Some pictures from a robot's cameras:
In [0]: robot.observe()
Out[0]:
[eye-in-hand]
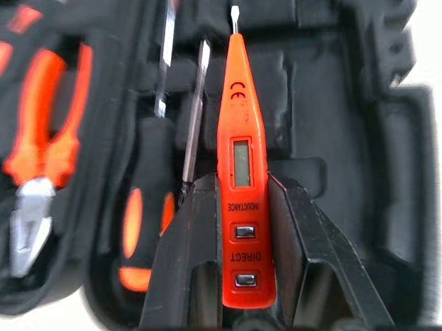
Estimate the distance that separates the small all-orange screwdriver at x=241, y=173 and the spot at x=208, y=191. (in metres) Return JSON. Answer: {"value_m": 0.014}
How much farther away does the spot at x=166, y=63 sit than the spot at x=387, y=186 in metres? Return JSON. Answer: {"value_m": 0.043}
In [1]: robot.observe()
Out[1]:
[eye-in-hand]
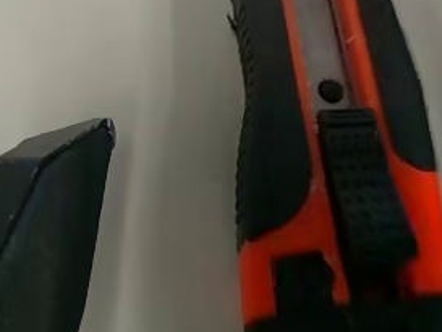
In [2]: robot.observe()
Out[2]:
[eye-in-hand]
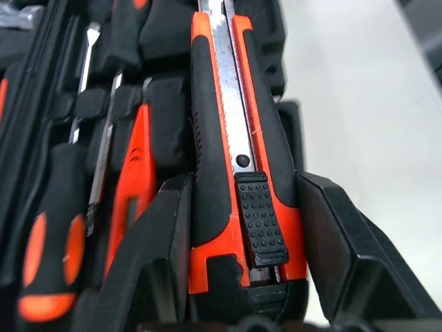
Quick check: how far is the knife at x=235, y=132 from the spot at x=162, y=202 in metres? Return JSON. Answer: {"value_m": 0.047}
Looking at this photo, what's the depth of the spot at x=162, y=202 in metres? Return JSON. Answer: {"value_m": 0.078}
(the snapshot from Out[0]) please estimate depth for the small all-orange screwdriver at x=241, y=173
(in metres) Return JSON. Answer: {"value_m": 0.089}
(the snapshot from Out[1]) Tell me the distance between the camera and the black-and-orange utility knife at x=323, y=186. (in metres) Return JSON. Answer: {"value_m": 0.108}
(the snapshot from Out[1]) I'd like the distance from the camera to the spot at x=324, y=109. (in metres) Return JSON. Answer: {"value_m": 0.116}
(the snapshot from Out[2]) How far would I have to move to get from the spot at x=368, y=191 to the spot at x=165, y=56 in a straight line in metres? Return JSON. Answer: {"value_m": 0.128}
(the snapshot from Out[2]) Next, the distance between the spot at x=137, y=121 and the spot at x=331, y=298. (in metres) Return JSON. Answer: {"value_m": 0.114}
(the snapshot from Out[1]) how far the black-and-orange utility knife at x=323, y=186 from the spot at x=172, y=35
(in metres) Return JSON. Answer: {"value_m": 0.047}
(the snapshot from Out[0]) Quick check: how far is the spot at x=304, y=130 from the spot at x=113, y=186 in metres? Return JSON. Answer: {"value_m": 0.094}
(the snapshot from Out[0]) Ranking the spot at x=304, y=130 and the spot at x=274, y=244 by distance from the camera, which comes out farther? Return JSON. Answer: {"value": "spot at x=304, y=130"}
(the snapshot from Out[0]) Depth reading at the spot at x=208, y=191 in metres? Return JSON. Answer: {"value_m": 0.081}
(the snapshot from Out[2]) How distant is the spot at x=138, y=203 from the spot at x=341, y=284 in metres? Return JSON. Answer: {"value_m": 0.086}
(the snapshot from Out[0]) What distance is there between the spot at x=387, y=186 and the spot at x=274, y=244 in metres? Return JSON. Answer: {"value_m": 0.058}
